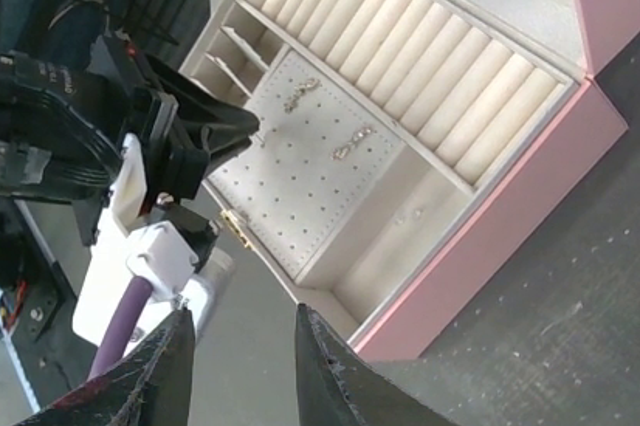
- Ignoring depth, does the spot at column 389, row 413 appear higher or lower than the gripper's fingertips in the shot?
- The spot at column 389, row 413 is lower in the shot.
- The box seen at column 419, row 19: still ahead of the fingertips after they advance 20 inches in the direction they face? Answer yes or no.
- no
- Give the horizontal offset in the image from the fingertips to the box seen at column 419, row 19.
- My estimate is 3.5 inches right.
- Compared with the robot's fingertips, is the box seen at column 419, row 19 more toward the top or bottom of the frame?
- The box seen at column 419, row 19 is closer to the top edge than the robot's fingertips.
